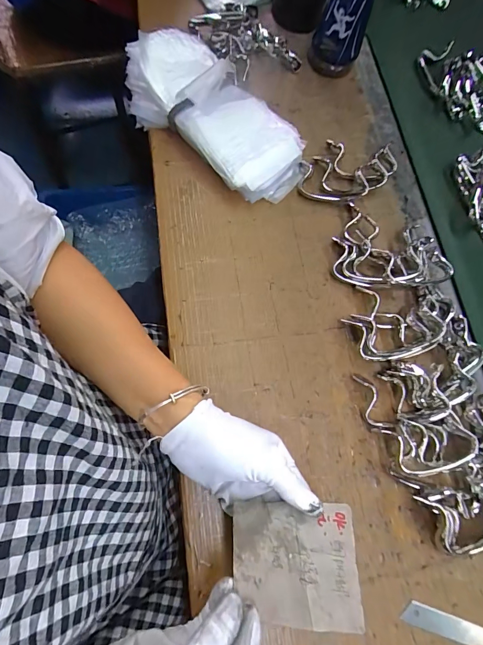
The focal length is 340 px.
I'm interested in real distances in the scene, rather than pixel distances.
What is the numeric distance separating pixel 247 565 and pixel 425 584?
18.6 centimetres

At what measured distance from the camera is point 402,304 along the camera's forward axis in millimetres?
415

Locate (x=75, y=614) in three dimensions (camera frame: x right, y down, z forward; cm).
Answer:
(-10.6, 18.6, 21.8)

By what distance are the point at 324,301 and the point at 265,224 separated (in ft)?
0.39

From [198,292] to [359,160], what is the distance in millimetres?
297

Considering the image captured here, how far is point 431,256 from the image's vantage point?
0.42 metres

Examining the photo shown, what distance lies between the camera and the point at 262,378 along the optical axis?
36.6 cm

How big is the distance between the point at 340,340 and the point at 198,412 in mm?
194

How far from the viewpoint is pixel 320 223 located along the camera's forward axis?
432 mm

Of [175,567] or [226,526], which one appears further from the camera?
[175,567]

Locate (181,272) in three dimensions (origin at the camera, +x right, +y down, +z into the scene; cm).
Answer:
(-6.9, -5.7, 39.5)

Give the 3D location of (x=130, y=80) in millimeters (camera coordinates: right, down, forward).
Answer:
(-140, -304, 430)

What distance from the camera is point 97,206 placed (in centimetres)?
91.7

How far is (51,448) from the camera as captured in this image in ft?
0.68

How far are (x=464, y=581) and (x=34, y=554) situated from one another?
1.242 ft

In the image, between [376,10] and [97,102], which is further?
[97,102]

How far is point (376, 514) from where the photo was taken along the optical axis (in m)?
0.34

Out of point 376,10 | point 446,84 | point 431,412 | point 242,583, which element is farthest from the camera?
point 376,10

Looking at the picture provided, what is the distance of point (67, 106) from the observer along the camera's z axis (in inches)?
53.49

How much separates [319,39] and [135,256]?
2.145 feet

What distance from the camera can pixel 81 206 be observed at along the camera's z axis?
0.92m

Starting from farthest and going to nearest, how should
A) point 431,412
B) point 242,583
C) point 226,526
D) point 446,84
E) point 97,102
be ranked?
point 97,102 > point 446,84 > point 431,412 > point 226,526 > point 242,583
